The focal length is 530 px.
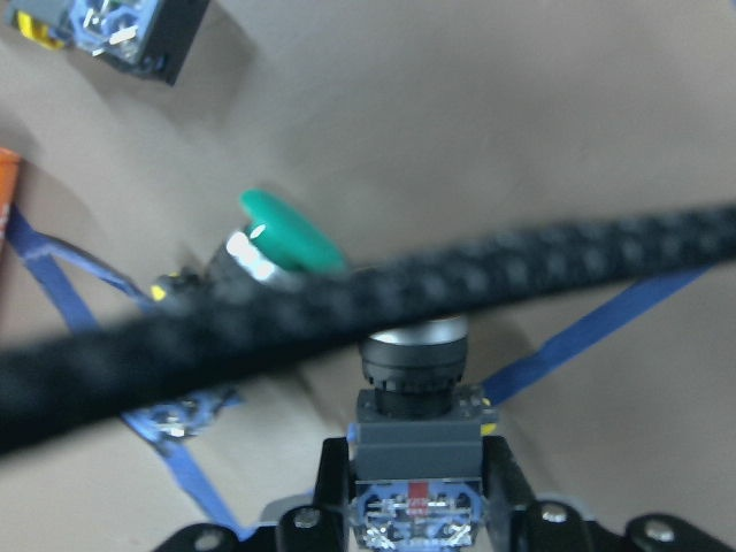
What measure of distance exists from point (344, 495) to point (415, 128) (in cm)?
12.3

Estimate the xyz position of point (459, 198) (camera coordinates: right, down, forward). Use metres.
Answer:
(0.031, -0.028, 0.190)

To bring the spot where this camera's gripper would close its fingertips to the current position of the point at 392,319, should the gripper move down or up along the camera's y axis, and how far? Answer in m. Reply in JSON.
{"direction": "up", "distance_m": 0.045}

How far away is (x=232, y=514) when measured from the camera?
0.204 metres

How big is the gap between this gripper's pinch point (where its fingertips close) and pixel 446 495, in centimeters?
2.8

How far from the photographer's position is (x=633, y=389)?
0.643 ft

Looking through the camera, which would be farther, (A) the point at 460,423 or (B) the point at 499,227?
(B) the point at 499,227

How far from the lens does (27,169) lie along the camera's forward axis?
19.2cm

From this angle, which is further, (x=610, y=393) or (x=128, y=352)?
(x=610, y=393)

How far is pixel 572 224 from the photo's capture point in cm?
19.0

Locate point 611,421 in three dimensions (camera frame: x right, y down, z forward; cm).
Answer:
(8.9, 5.3, 19.7)

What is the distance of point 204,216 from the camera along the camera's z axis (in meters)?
0.193

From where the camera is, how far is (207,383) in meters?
0.166

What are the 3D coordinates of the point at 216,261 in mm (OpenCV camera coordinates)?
(-51, -6, 178)

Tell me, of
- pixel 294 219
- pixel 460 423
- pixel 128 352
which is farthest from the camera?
pixel 294 219

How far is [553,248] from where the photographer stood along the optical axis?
0.184 metres

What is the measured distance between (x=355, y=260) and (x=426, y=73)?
0.230 ft

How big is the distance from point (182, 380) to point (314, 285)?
1.95 inches

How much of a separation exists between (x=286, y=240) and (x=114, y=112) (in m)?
0.082

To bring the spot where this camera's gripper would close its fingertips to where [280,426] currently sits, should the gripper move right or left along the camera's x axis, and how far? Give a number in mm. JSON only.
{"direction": "left", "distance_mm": 47}

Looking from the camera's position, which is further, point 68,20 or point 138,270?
point 138,270

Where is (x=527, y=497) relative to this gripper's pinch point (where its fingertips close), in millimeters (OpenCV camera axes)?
(23, -8, -40)

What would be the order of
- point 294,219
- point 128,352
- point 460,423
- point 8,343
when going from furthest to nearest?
point 8,343 > point 294,219 > point 128,352 > point 460,423

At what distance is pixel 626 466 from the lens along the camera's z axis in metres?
0.199

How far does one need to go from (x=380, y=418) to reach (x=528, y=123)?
11.7cm

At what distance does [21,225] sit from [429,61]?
6.24 inches

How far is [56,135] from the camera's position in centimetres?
19.1
